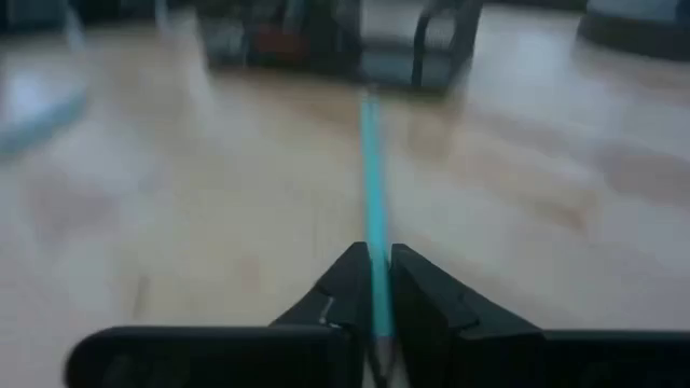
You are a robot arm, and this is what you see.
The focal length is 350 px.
> Camera-to-point (x=419, y=310) range (inches)?
That's 3.0 inches.
> How far into the scene is point (x=417, y=244), counting from the camera (inches)?
The camera is 5.4 inches from point (x=417, y=244).
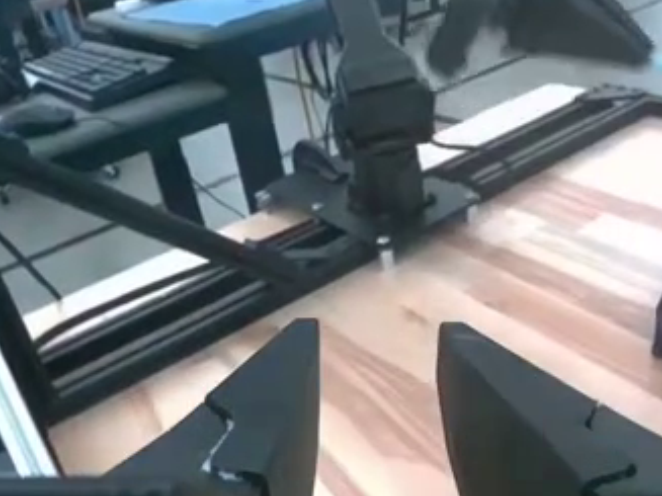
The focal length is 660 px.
> Camera-to-point (x=41, y=215) range (inches)?
That's 123.8 inches.
> How far into the scene is point (x=634, y=345), counting from the camera (inches)?
The camera is 17.8 inches from point (x=634, y=345).
